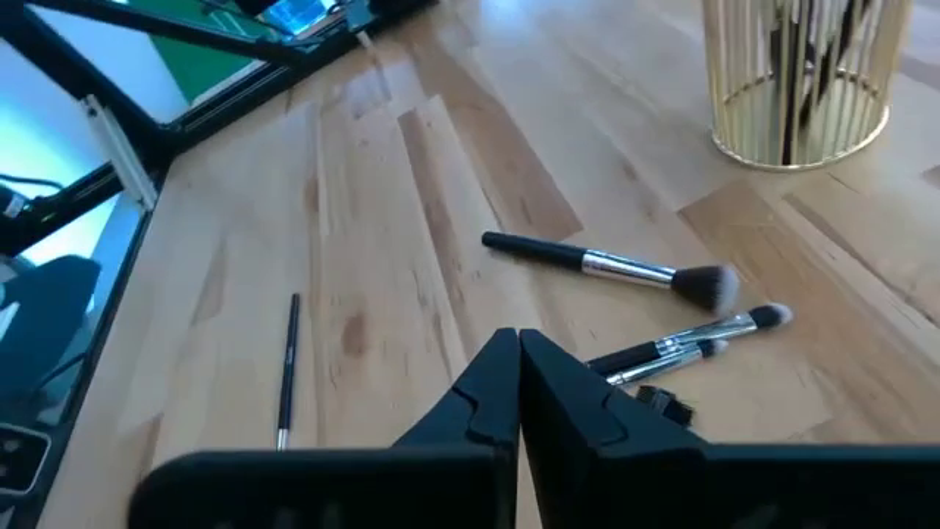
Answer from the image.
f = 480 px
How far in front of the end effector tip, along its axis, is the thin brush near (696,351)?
about 8 cm

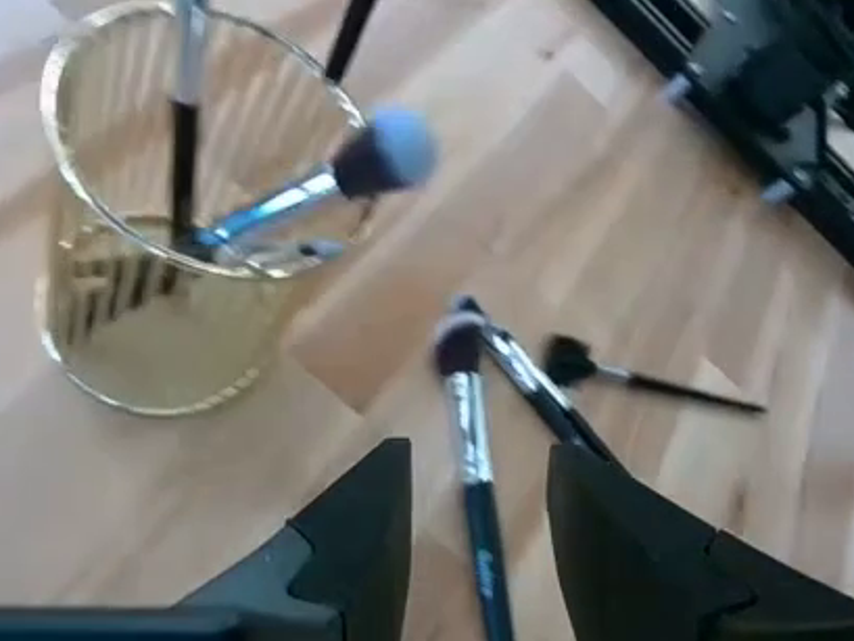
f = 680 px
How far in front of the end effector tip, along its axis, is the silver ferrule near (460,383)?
about 17 cm

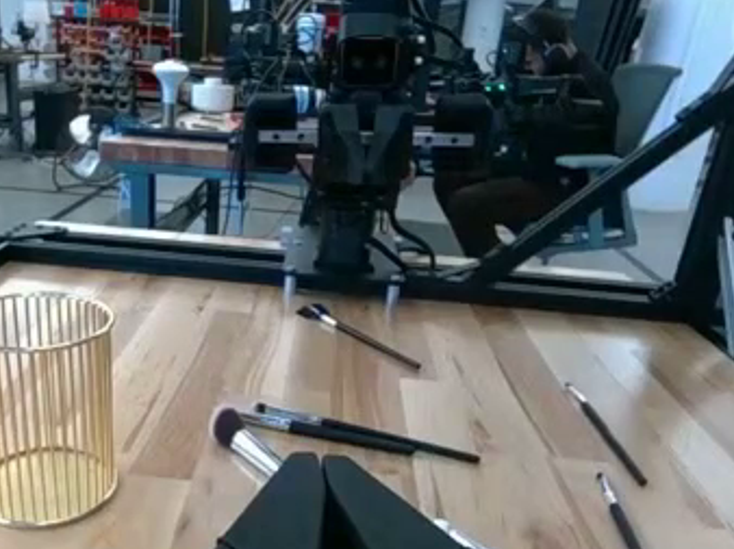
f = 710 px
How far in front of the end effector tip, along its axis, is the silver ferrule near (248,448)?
about 29 cm

